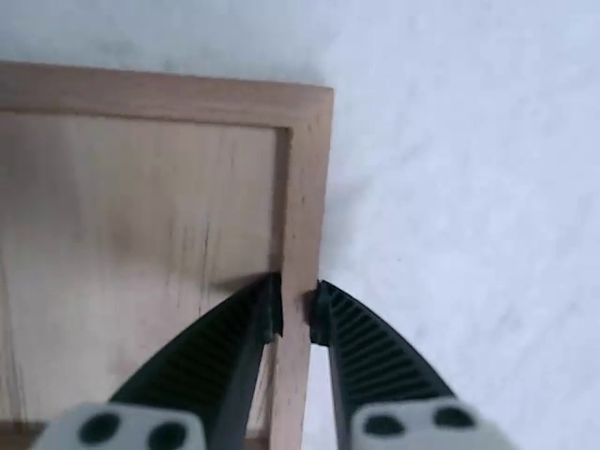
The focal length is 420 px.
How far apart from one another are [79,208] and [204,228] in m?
0.035

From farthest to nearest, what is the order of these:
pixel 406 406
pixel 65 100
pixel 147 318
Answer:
1. pixel 147 318
2. pixel 65 100
3. pixel 406 406

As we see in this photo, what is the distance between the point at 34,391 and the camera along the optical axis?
0.463 ft

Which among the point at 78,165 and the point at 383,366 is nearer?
the point at 383,366

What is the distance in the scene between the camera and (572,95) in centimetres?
11.1

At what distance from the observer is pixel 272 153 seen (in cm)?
11.4

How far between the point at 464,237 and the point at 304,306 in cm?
5.2

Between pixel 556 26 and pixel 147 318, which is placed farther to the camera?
pixel 147 318

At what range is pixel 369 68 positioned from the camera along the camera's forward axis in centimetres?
10.8

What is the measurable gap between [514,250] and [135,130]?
0.113m

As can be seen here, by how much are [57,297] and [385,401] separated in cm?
10.3

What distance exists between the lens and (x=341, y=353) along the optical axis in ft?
0.315

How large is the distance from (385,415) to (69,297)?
0.102 m

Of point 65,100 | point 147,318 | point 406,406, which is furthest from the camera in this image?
point 147,318

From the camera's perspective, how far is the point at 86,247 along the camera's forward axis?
12.2 cm

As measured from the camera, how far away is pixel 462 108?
0.368ft

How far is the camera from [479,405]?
0.491ft

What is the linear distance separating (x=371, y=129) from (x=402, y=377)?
6.3 cm

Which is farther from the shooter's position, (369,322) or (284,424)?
(284,424)

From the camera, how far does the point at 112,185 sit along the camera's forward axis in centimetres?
11.6

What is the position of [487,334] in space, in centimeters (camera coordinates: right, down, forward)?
(5.8, 3.5, 13.8)

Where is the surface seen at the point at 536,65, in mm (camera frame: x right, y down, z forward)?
(58, -41, 108)

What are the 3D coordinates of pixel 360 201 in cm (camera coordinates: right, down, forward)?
(1.5, -0.7, 12.1)
